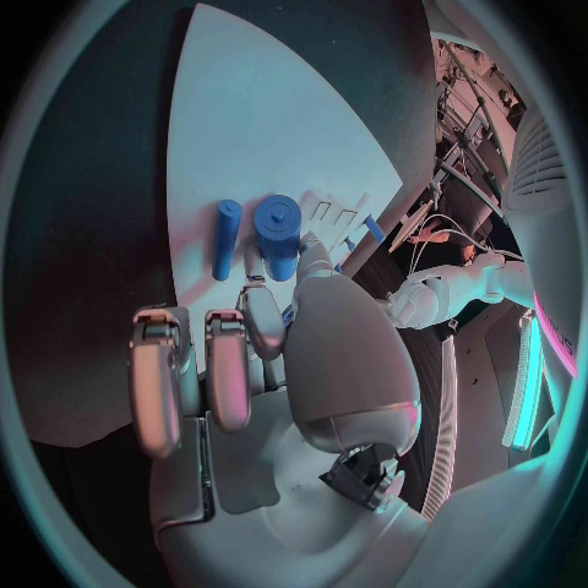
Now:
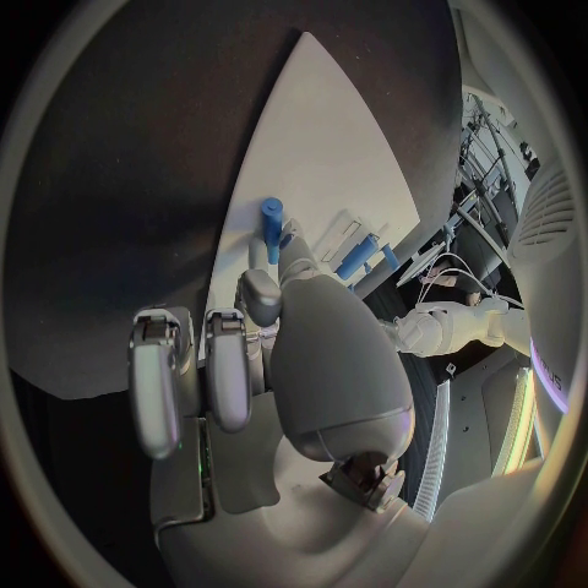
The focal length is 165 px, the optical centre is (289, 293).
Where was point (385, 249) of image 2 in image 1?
[367, 221]
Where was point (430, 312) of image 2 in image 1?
[424, 282]
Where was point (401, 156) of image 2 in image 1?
[367, 115]
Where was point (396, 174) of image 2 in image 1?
[365, 137]
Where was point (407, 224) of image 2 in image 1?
[389, 190]
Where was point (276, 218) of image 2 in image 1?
moved
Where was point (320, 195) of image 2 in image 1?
[272, 183]
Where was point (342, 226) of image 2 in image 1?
[308, 210]
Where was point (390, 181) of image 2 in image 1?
[359, 147]
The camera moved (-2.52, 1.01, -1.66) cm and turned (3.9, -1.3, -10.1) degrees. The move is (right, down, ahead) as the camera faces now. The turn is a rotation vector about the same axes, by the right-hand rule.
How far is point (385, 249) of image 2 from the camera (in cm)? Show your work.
Match in image 1: (367, 221)
Lens distortion: too large to triangulate
Depth ≈ 27.5 cm
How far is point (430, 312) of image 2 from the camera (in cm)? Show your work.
Match in image 1: (424, 282)
Lens distortion: too large to triangulate
Depth ≈ 32.7 cm
